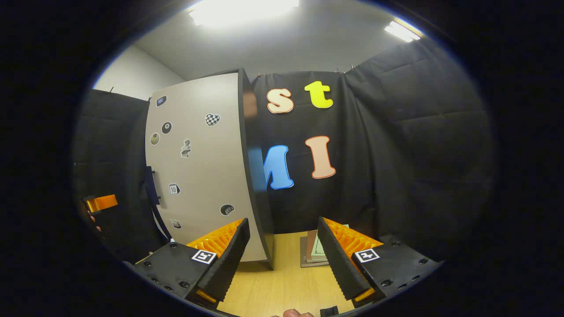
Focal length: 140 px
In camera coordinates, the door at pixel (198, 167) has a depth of 0.378 m.
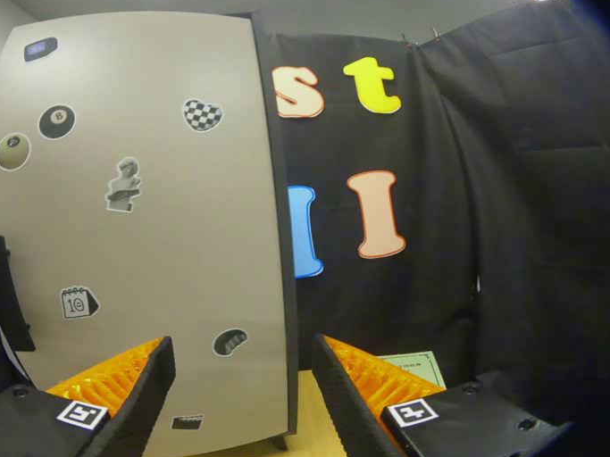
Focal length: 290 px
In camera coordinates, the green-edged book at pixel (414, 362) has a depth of 0.611 m.
